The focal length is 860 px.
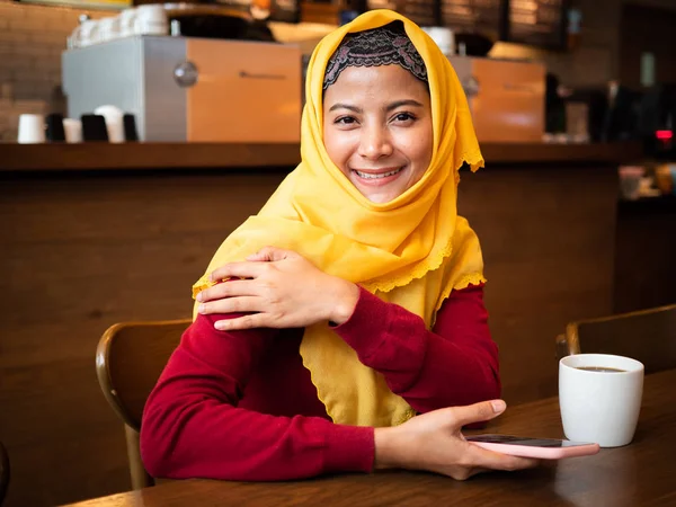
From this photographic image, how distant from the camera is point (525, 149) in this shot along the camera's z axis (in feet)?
9.33

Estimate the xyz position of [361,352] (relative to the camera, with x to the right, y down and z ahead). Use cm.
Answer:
(3, 12, 107)

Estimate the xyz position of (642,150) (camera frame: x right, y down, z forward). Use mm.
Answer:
(1143, -387, 3217)

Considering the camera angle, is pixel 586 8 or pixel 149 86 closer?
pixel 149 86

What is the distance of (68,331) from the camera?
2.03 metres

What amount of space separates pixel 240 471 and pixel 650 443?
1.66ft

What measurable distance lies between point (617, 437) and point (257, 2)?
2945 mm

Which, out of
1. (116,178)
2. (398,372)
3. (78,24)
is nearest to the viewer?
(398,372)

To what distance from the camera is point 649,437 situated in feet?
3.53

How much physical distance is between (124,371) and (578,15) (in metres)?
4.92

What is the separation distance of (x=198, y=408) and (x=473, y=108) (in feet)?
8.09

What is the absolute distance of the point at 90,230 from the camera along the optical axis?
207cm

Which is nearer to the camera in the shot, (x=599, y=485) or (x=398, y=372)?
(x=599, y=485)

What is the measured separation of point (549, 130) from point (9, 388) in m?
3.02

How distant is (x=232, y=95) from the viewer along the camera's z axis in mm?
2646

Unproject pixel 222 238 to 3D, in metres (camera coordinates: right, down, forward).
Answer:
(-0.31, -0.04, 2.29)

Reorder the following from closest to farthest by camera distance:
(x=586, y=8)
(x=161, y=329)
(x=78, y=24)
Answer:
(x=161, y=329), (x=78, y=24), (x=586, y=8)

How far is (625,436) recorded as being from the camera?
3.40 feet

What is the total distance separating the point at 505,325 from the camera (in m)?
2.93

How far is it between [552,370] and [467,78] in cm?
112

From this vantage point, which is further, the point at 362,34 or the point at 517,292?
the point at 517,292

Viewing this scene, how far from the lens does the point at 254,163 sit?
2285 mm

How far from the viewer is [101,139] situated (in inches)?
92.9
